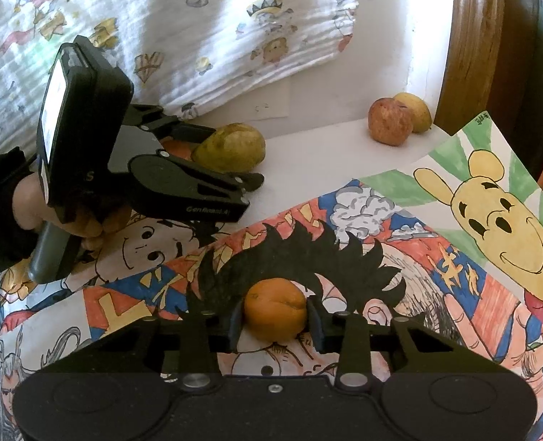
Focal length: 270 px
Operator: From this vantage point, how far off is pixel (113,80), in centimeters? A rough figure will do.
Robot: 9
Operator: Estimate how far from the lens pixel (236,9) is. Report lengths in centimeters. A rough figure will do.
Robot: 19
Operator: Is pixel (80,257) at less than 13 cm from the camera?
Robot: no
Operator: How far off is pixel (248,232) from whoever took this picture, in centimeters? A rough figure will do.
Robot: 21
Operator: How far back from the lens is pixel (230,363), in centimeters? A rough figure will do.
Robot: 14
Operator: Which of pixel (205,303) and pixel (241,114) is at the front, depth-wise?
Robot: pixel (205,303)
Operator: Measure how far pixel (241,114) and pixel (230,363) are from each other. Report lengths in centimeters. A rough figure will do.
Robot: 26
